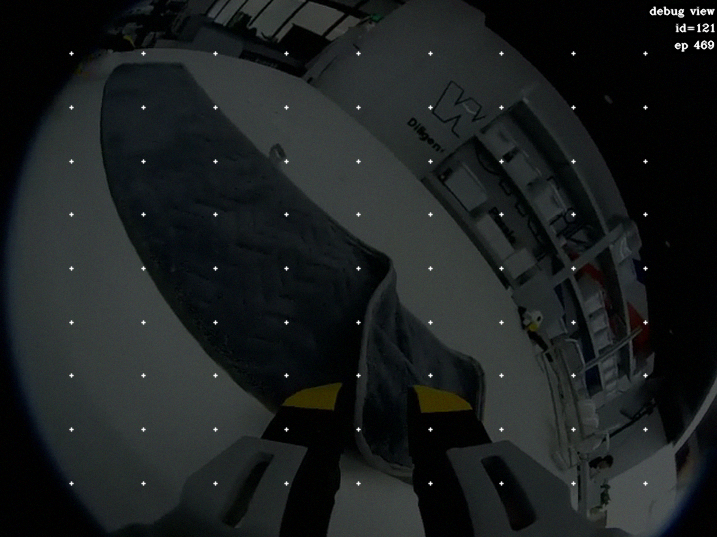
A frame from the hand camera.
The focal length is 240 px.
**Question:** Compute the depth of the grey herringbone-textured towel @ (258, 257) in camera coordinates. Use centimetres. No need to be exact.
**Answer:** 15 cm

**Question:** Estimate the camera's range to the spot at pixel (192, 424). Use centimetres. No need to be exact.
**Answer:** 7 cm

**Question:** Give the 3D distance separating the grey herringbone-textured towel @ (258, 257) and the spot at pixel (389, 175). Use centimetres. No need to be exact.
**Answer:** 50 cm

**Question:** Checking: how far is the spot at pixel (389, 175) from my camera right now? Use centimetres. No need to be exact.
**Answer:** 57 cm

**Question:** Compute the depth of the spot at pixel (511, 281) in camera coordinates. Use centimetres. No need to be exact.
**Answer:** 198 cm

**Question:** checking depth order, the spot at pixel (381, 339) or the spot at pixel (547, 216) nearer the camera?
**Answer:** The spot at pixel (381, 339)

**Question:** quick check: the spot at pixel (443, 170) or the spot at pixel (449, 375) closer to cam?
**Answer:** The spot at pixel (449, 375)

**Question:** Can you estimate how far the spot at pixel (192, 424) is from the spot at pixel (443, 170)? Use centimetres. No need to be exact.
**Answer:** 251 cm

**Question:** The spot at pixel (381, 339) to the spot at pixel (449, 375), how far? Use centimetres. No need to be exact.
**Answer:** 13 cm

